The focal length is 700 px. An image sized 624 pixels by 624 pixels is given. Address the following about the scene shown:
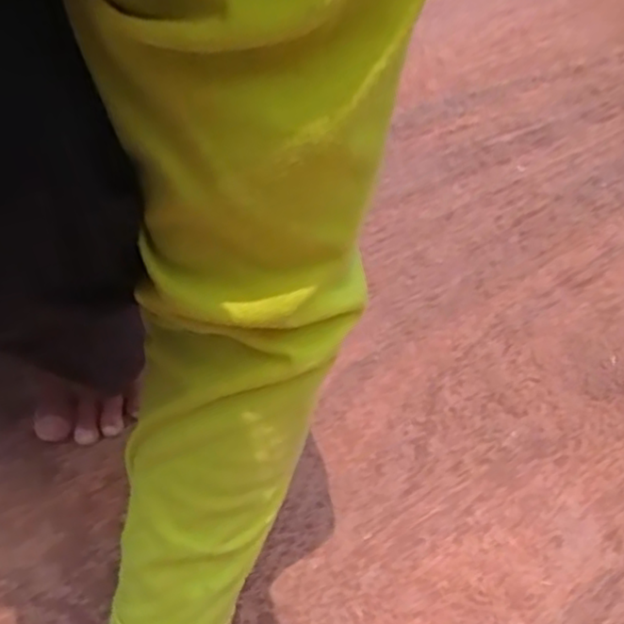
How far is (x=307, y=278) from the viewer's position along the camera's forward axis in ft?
0.809

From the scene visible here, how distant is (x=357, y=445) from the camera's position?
1.653 feet

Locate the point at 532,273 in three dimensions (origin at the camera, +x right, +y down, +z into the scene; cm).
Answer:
(19.3, -2.7, 62.0)

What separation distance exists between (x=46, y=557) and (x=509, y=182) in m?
0.538

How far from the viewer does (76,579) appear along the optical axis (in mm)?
446

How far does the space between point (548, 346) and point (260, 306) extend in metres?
0.373

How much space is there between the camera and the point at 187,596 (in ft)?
1.116

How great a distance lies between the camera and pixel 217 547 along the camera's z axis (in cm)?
33.6

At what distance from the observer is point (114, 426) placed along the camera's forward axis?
530mm

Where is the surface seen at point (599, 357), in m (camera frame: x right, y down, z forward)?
(0.228, 0.039, 0.547)

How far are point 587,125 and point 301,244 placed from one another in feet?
2.098

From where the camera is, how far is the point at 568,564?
425mm

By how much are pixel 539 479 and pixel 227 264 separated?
12.81 inches

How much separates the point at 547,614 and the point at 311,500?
0.576 feet

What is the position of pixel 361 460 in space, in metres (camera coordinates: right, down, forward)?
(0.037, 0.110, 0.495)

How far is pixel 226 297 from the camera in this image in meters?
0.254

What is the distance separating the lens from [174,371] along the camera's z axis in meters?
0.305
